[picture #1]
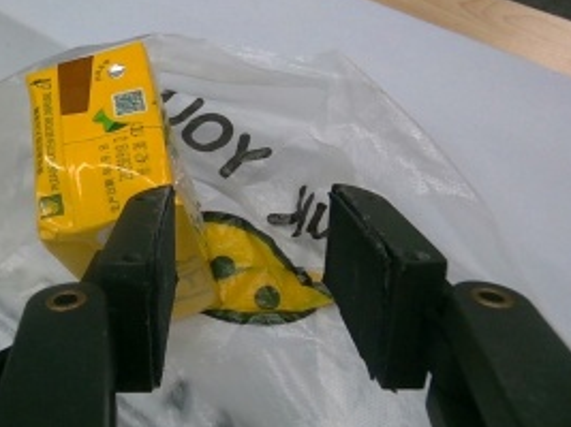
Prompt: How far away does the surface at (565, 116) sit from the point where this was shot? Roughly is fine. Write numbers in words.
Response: Two hundred seventy-one millimetres.

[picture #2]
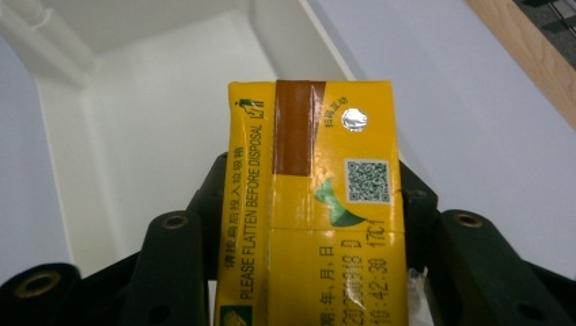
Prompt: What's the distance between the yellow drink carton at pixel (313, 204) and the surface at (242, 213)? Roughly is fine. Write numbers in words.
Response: Eighteen millimetres.

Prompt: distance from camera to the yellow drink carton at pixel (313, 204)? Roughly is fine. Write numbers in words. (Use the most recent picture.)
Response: Seventy-two millimetres.

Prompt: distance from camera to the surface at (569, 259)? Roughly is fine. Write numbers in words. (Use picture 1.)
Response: Two hundred thirty-two millimetres.

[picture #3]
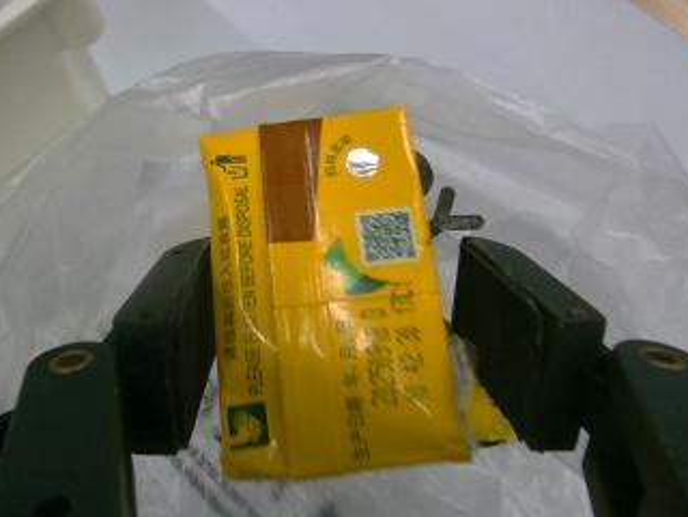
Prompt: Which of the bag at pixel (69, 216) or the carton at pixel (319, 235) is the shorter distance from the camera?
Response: The carton.

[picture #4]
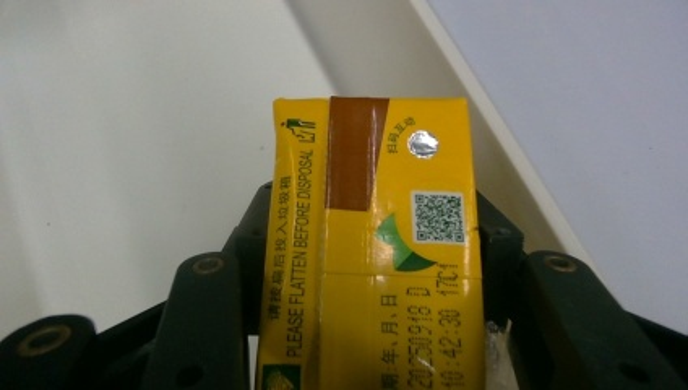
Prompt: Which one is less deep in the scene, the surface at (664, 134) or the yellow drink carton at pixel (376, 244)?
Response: The yellow drink carton at pixel (376, 244).

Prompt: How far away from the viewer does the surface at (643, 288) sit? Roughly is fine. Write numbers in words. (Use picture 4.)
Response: One hundred sixty-seven millimetres.

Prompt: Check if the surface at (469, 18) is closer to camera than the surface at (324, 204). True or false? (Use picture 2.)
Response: False.

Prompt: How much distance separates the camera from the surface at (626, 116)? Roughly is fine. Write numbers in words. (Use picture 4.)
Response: One hundred ninety-one millimetres.

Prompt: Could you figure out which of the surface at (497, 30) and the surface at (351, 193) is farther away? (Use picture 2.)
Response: The surface at (497, 30).

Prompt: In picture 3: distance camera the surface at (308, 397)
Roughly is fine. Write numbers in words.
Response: Seventy-five millimetres.

